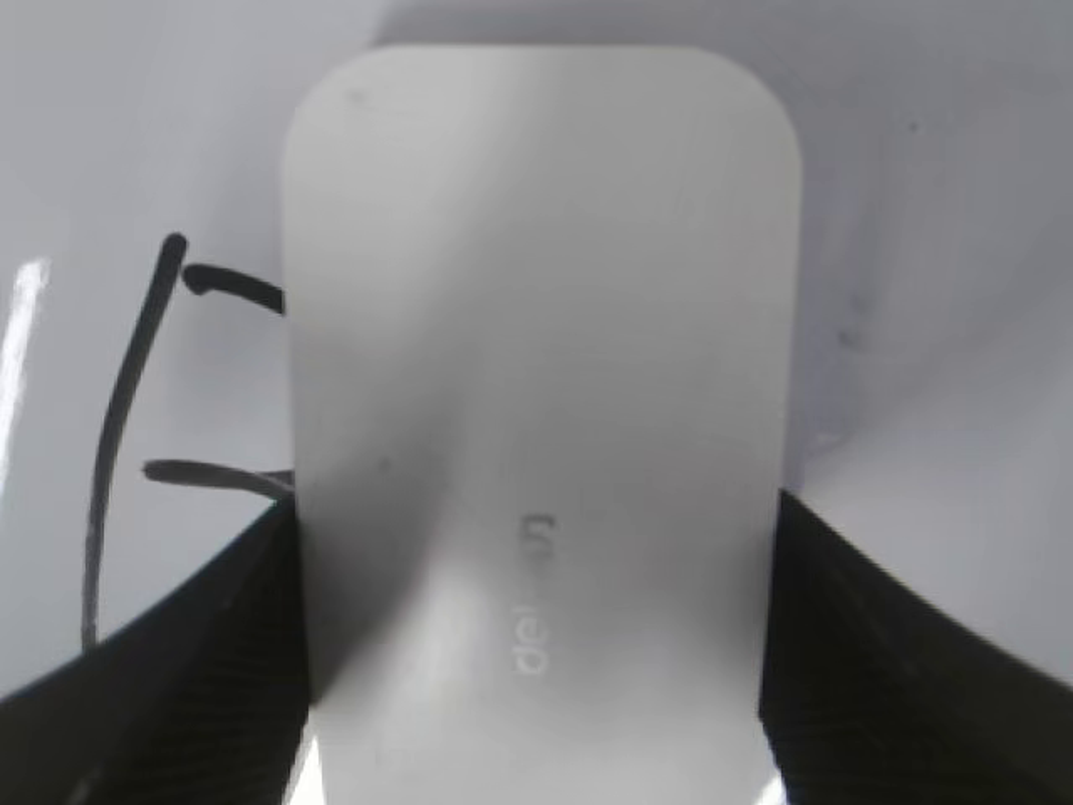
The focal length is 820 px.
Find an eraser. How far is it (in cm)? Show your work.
Pixel: (537, 420)
Edges: (295, 425), (785, 425)
Apparent size = 785 - 295 = 490 px
True size ≈ 5.8 cm
Depth = focal length * true size / apparent size = 820 * 5.8 / 490 = 9.7 cm
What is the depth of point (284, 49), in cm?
12.6
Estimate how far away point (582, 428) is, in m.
0.096
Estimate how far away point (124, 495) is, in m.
0.150
